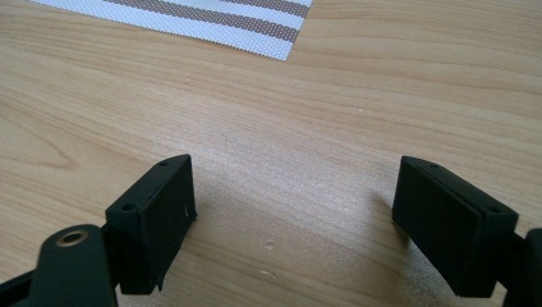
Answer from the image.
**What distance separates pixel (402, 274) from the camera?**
About 9.5 cm

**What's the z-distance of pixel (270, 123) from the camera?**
About 12.5 cm

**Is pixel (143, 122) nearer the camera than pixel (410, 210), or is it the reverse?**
Pixel (410, 210)

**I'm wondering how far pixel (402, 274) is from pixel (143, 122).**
About 12.0 cm

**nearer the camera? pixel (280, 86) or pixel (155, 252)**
Pixel (155, 252)

